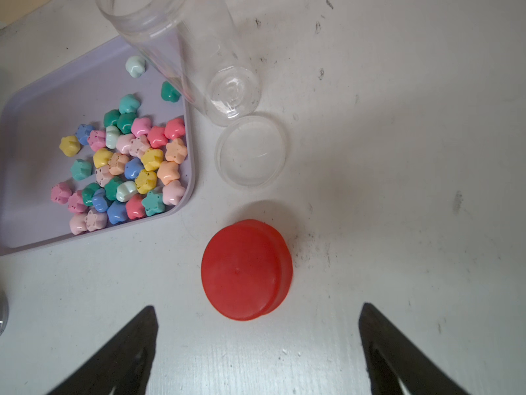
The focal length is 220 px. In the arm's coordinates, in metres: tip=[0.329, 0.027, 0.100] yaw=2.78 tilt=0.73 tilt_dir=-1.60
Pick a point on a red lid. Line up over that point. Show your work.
Red lid: at (246, 262)
Spot straight below the gripper: (280, 290)
Gap right in the image ≈ -0.024 m
Gap up in the image ≈ 0.018 m
Image right, in the arm's axes = (cos(yaw), sin(yaw)) = (cos(2.78), sin(2.78)) = (-0.935, 0.354)
Image up, in the arm's axes = (-sin(yaw), cos(yaw)) = (-0.354, -0.935)
Move = gap right × image right + gap up × image up = -0.024 × (-0.935, 0.354) + 0.018 × (-0.354, -0.935) = (0.016, -0.025) m
Target = tip + move = (0.329, 0.027) + (0.016, -0.025) = (0.345, 0.002) m
Length of the move = √(0.016² + (-0.025)²) = 0.030 m
Already lined up (within 0.02 m)? 0.030 ≥ 0.02, so no
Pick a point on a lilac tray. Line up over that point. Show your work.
Lilac tray: at (70, 99)
Spot straight below the gripper: (280, 290)
Gap right in the image ≈ -0.287 m
Gap up in the image ≈ 0.209 m
Image right, in the arm's axes = (cos(yaw), sin(yaw)) = (cos(2.78), sin(2.78)) = (-0.935, 0.354)
Image up, in the arm's axes = (-sin(yaw), cos(yaw)) = (-0.354, -0.935)
Move = gap right × image right + gap up × image up = -0.287 × (-0.935, 0.354) + 0.209 × (-0.354, -0.935) = (0.194, -0.297) m
Target = tip + move = (0.329, 0.027) + (0.194, -0.297) = (0.523, -0.270) m
Length of the move = √(0.194² + (-0.297)²) = 0.355 m
Already lined up (within 0.02 m)? 0.355 ≥ 0.02, so no
